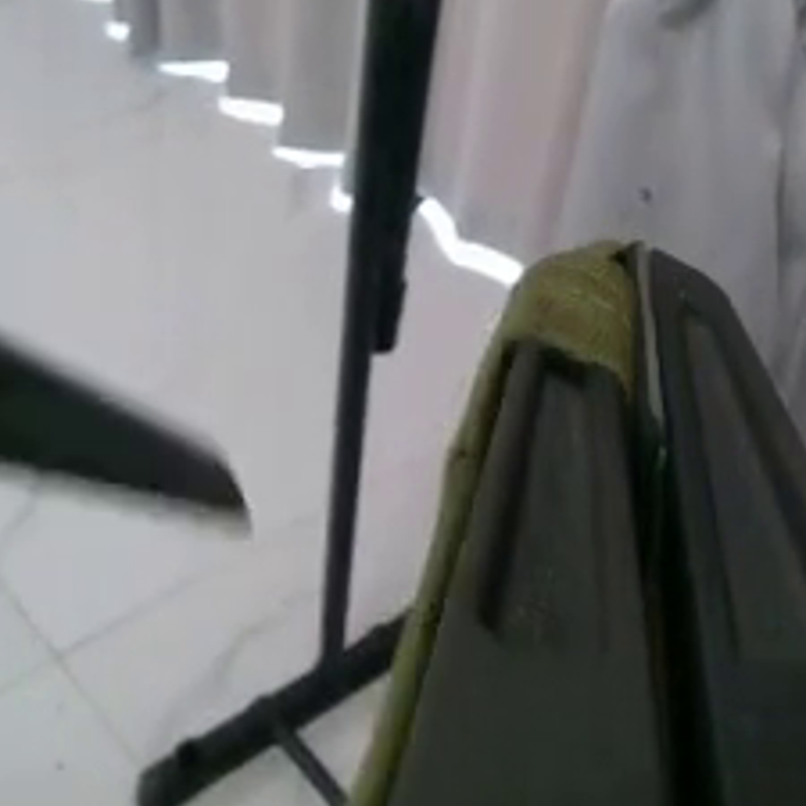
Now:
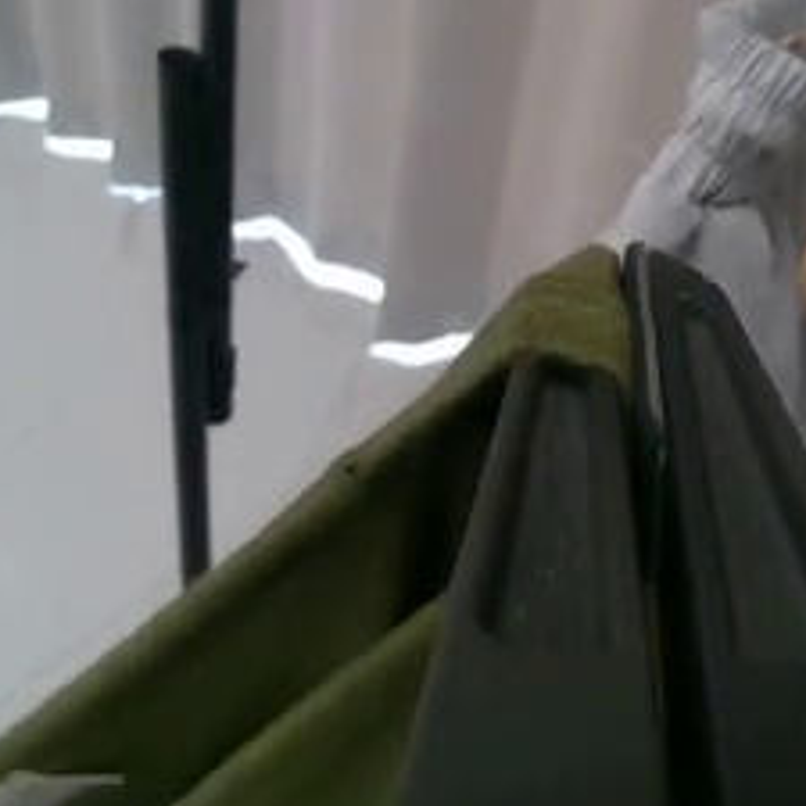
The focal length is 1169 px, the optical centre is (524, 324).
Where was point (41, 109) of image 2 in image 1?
[220, 71]
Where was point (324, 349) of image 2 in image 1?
[471, 320]
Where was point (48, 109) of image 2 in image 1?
[227, 71]
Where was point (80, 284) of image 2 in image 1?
[247, 237]
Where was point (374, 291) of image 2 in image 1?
[524, 270]
